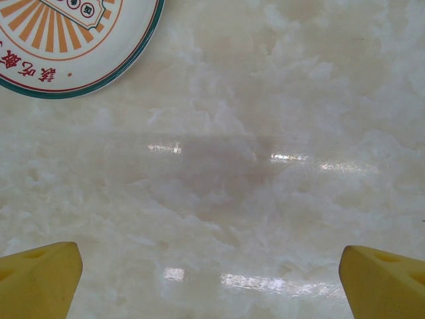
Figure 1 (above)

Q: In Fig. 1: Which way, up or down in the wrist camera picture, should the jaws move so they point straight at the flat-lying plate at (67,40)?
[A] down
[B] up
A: [B]
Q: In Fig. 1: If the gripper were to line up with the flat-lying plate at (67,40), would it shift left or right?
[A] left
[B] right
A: [A]
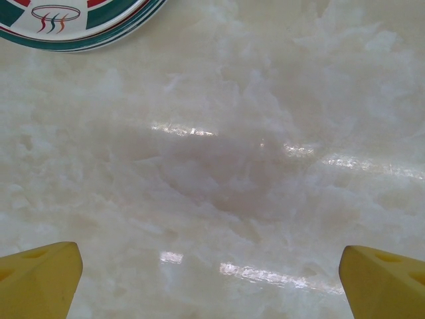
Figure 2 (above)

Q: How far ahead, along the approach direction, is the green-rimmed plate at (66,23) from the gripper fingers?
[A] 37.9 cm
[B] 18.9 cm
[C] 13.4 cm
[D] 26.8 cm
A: [C]
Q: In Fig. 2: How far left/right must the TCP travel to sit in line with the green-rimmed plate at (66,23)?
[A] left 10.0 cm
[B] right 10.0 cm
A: [A]
